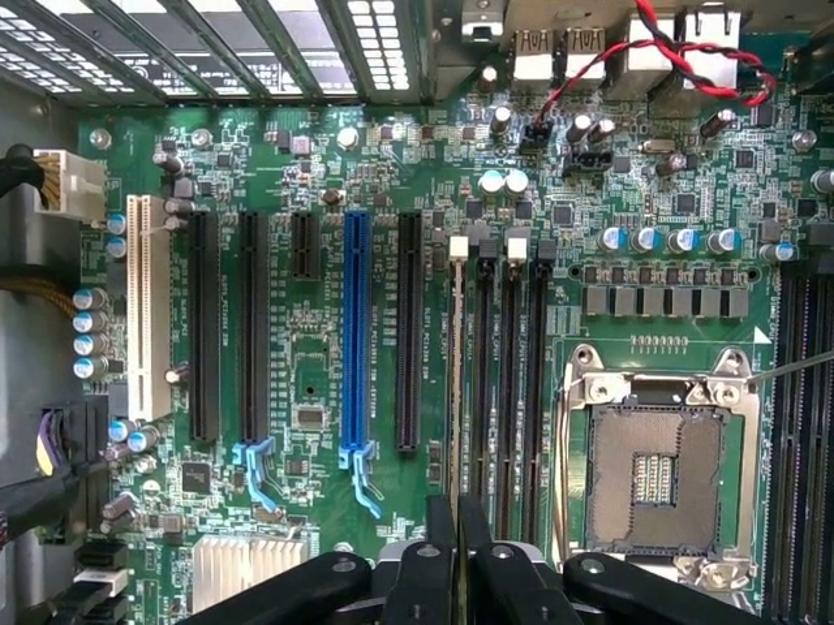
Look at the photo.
- Do you know how wide the square CPU socket is?
- About 51 millimetres
